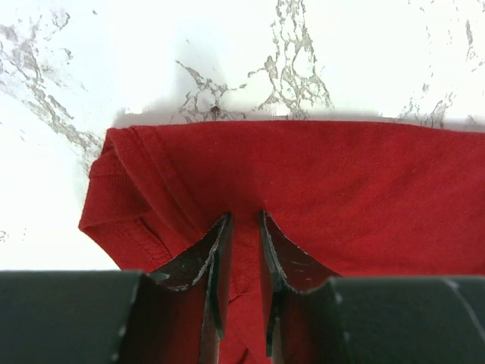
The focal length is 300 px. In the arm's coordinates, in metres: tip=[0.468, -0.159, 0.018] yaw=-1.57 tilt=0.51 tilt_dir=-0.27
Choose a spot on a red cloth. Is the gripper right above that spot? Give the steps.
Red cloth: pixel (380, 199)
Spot straight below the gripper: (243, 220)
Offset right in the image: about 0.071 m
Offset up in the image: about 0.008 m
Image right, in the arm's axes = (cos(yaw), sin(yaw)) = (cos(-1.57), sin(-1.57)) = (0.001, -1.000)
Image up, in the arm's axes = (-sin(yaw), cos(yaw)) = (1.000, 0.001)
Move = offset right * image right + offset up * image up = 0.071 * (0.001, -1.000) + 0.008 * (1.000, 0.001) = (0.008, -0.071) m
Target = tip + move = (0.468, -0.159) + (0.008, -0.071) = (0.476, -0.230) m
Length of the move = sqrt(0.008^2 + (-0.071)^2) = 0.071 m
Lined up (within 0.02 m)? 0.071 >= 0.02, so no
